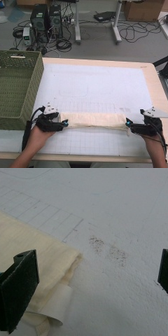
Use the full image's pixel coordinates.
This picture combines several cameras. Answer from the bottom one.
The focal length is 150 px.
How far back from the lens is the white tag at pixel x=56, y=304 (meters)? 0.134 m.
The spot at pixel x=133, y=192 — depth (meters)? 0.254 m.
Which object has the greater depth, the spot at pixel x=35, y=303 or the spot at pixel x=70, y=211? The spot at pixel x=70, y=211.
Pick the farther one: the spot at pixel x=114, y=276 or the spot at pixel x=1, y=190. The spot at pixel x=1, y=190.
